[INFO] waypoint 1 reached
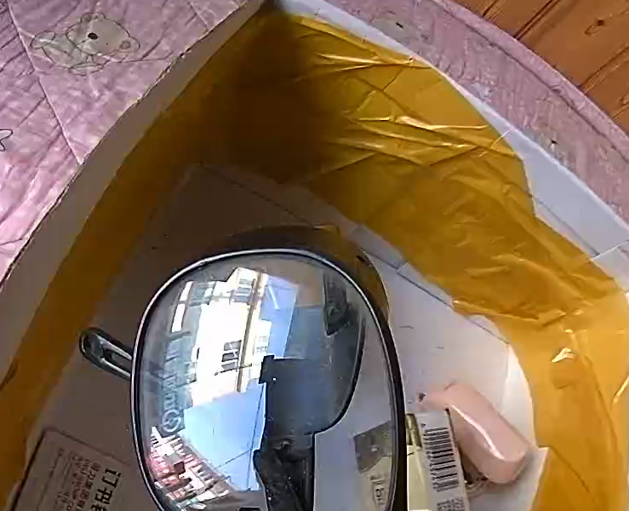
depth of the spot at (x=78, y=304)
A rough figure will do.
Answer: 0.17 m
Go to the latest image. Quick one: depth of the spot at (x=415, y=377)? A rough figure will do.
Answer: 0.27 m
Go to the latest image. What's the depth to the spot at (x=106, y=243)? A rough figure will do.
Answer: 0.17 m
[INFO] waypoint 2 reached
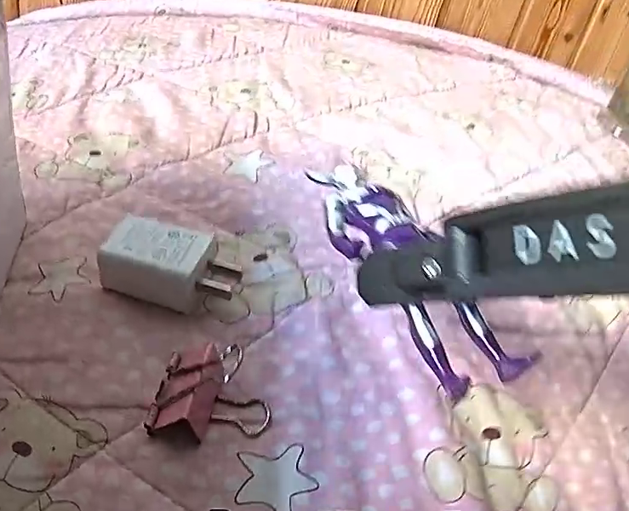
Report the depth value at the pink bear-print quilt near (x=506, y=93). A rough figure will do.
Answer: 0.50 m
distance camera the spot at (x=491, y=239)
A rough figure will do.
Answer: 0.10 m
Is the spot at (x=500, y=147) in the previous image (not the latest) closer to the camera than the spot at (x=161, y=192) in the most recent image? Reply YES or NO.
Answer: YES
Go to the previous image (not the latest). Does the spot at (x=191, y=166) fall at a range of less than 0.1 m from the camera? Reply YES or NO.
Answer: NO
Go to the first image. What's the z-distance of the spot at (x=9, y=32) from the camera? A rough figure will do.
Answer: 0.28 m
